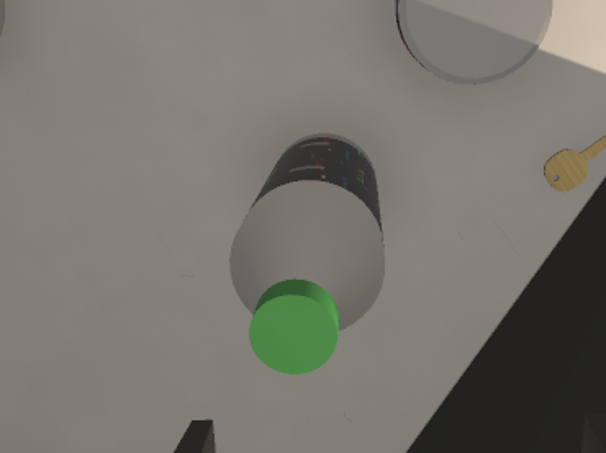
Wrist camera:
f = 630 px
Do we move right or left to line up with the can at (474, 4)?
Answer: right
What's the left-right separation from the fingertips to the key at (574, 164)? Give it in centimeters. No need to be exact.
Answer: right: 13 cm
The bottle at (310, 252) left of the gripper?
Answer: yes
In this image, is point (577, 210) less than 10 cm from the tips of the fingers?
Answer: no
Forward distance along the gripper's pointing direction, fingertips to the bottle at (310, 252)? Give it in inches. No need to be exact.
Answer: 3 in
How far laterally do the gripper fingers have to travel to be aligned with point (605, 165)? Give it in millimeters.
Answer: right: 149 mm
